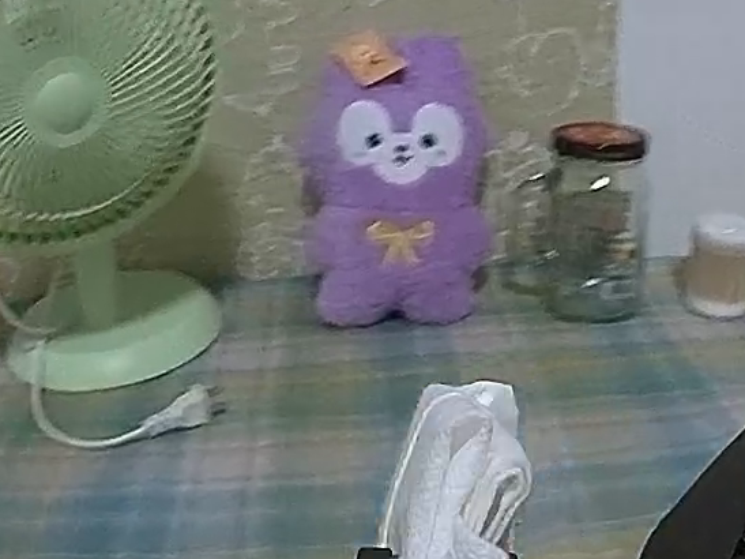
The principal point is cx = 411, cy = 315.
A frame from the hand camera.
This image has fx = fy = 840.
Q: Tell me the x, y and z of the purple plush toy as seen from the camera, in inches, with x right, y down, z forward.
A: (-0.7, -4.7, 23.3)
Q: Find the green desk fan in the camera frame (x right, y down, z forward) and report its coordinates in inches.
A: (-8.3, -5.0, 17.1)
